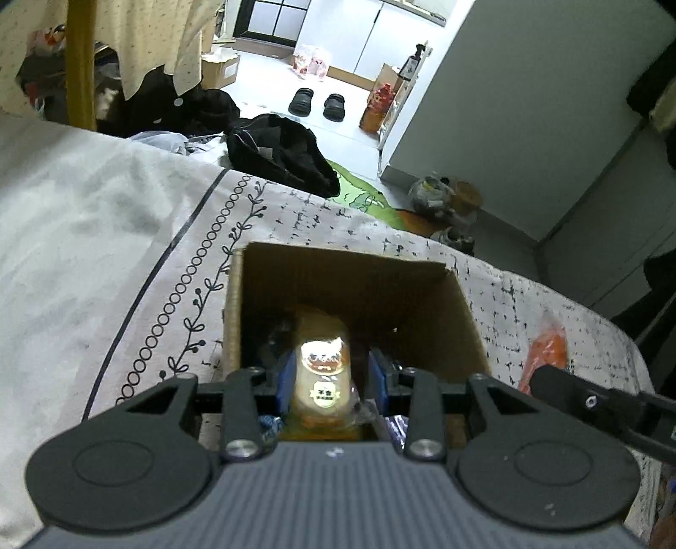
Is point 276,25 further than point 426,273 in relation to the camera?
Yes

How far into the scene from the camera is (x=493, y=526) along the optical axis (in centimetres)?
3.5

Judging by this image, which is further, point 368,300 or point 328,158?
point 328,158

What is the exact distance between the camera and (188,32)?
1.625 ft

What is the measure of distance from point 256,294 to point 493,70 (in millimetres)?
1187

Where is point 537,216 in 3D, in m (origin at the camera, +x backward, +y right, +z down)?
(-1.273, 0.991, -0.318)

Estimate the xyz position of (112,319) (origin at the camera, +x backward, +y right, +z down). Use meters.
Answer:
(-0.209, -0.180, 0.030)

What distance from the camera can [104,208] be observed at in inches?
10.43

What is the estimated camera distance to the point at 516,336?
1.125ft

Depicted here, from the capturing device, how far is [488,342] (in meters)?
0.324

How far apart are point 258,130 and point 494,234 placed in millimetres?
1117

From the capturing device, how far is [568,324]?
15.29 inches

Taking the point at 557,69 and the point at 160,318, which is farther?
the point at 557,69

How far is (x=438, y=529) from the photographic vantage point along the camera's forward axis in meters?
0.037

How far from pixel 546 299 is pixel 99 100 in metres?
1.554

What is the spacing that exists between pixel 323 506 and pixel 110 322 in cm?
24.2

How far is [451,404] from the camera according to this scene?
0.092 metres

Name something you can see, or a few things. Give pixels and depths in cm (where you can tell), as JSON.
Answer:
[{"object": "cardboard box", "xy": [355, 287], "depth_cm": 22.3}, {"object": "rice cracker packet", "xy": [323, 376]}]
